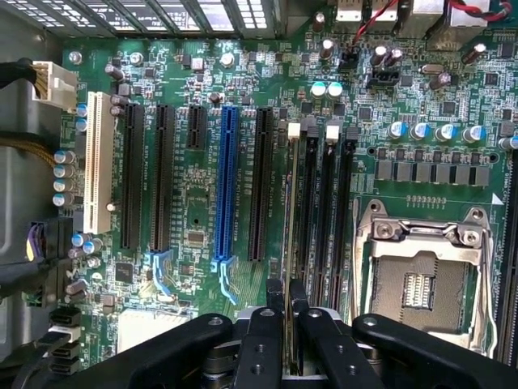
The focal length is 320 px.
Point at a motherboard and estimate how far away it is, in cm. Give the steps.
Position in the image: (317, 160)
Opposite edges: (55, 199), (510, 186)
Size in pixels = sqrt((510 - 55)^2 + (199 - 186)^2) = 455 px
Actual size: about 26.9 cm
Depth = focal length * actual size / size in pixels = 320 * 26.9 / 455 = 18.9 cm
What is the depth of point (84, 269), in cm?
21.0
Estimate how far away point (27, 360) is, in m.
0.186
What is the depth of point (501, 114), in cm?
17.4
